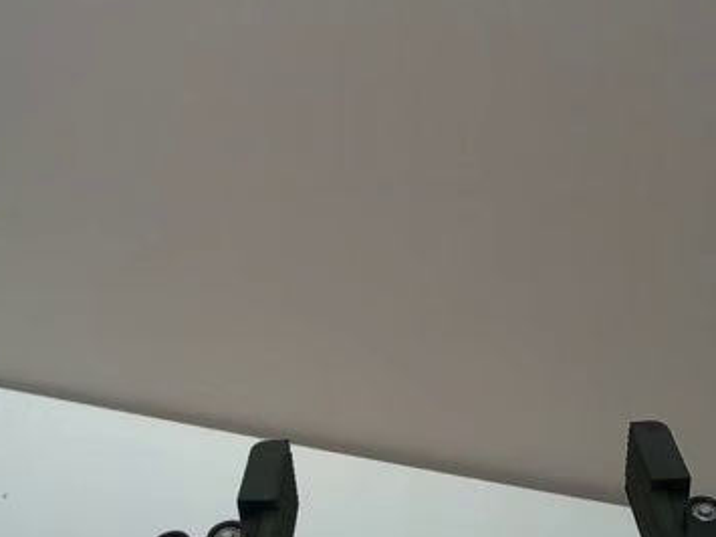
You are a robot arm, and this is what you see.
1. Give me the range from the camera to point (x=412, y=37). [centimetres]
About 38.4 centimetres.
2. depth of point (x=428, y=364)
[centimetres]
About 44.8 centimetres.
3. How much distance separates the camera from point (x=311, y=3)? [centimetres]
About 39.3 centimetres.
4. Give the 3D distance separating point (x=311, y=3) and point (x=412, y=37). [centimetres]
About 5.4 centimetres.
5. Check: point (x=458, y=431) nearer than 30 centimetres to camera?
No.
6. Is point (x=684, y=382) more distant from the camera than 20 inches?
No.
